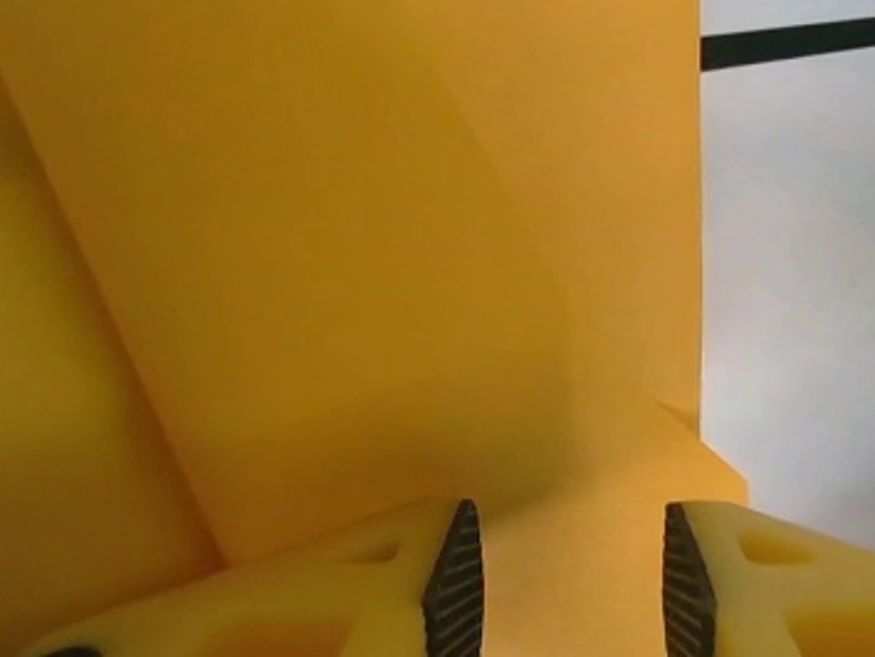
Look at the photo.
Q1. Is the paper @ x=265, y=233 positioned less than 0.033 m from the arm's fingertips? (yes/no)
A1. no

